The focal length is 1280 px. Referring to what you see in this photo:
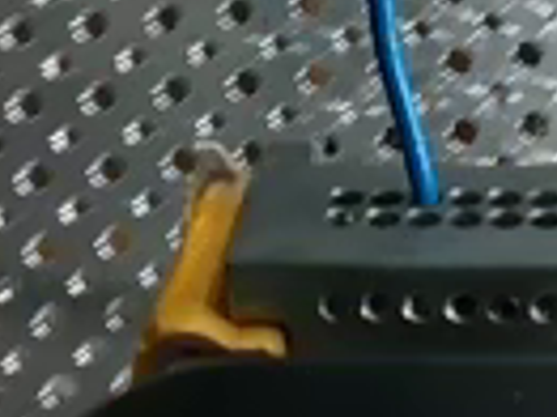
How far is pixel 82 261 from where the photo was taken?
37.1 centimetres

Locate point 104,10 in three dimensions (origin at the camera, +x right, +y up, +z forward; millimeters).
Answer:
(-48, 55, 364)

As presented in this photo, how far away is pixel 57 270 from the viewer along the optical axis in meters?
0.37

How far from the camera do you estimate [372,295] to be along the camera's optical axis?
118 millimetres

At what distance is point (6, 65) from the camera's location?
36.8 cm

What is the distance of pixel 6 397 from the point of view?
37.7 cm

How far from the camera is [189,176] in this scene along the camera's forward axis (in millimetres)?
366

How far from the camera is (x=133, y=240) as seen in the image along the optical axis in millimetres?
369

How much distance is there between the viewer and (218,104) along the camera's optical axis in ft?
1.19

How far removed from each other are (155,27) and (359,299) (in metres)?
0.26

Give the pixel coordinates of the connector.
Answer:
(457,253)

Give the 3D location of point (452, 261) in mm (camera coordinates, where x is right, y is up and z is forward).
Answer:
(16, -5, 115)

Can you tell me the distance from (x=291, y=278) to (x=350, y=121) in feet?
0.80
